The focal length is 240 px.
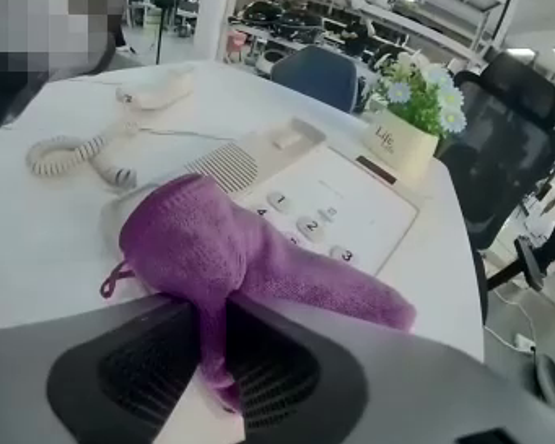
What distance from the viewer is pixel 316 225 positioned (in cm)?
17.3

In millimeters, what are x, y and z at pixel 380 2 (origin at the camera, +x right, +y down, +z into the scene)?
(780, -1388, 1236)

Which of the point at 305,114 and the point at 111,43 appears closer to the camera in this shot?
the point at 111,43

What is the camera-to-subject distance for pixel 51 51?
0.055m

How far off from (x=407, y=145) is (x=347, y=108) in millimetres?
765

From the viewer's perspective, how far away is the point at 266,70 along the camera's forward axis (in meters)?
1.775

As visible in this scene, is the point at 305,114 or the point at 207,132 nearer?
the point at 207,132

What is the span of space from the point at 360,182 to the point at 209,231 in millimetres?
143

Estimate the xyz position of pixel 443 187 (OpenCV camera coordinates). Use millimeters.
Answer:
(315, -52, 440)

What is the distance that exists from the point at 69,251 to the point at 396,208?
24.7cm

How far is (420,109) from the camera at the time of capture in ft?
1.149

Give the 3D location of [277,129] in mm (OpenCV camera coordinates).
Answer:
(2, -92, 236)

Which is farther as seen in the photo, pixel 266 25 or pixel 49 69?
pixel 266 25

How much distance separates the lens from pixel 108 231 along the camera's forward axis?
0.155 meters

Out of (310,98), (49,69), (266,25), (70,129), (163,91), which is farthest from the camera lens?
(266,25)

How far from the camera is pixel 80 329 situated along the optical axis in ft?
0.196

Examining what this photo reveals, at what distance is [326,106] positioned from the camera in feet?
1.867

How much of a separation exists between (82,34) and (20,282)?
0.514 feet

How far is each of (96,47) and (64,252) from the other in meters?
0.141

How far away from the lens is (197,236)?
0.345 feet

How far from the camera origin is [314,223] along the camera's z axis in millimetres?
174

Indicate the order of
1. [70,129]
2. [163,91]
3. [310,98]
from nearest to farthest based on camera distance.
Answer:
[70,129], [163,91], [310,98]

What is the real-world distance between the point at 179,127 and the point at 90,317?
0.291 metres
